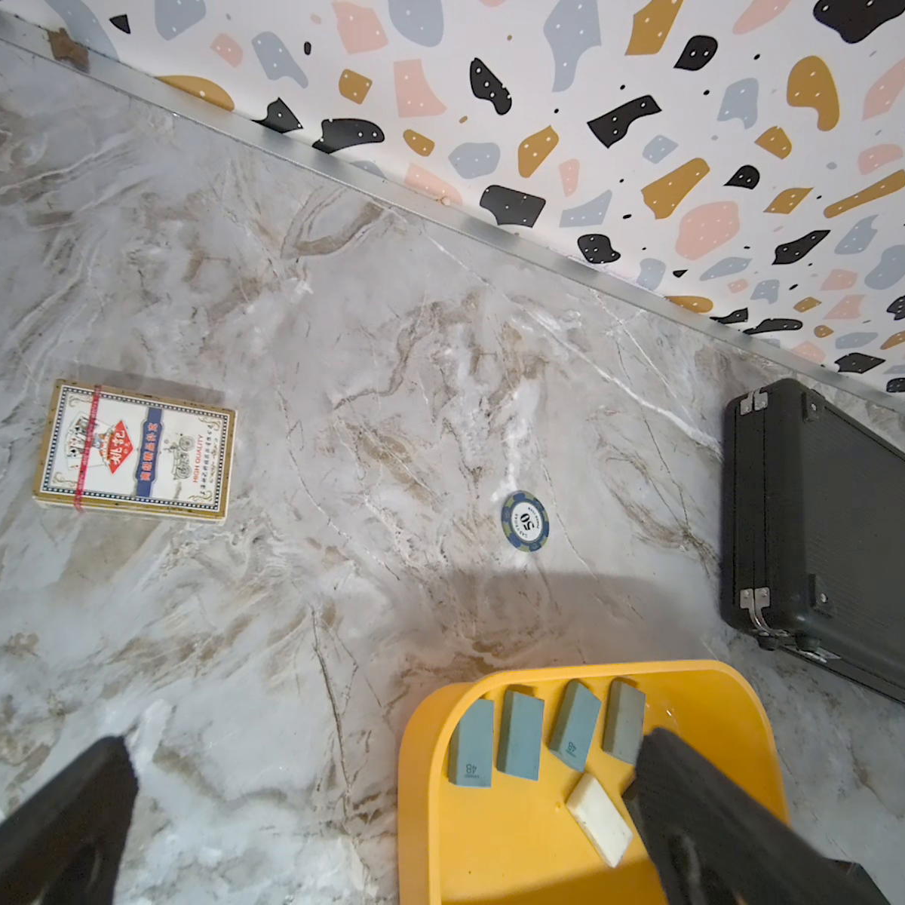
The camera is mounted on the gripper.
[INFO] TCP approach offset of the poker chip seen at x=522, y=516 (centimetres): 24.7
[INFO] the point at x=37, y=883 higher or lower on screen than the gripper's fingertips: lower
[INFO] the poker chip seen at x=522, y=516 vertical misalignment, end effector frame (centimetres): 10.3 down
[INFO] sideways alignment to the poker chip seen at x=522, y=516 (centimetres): 9.7 right
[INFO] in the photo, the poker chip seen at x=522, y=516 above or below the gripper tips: above
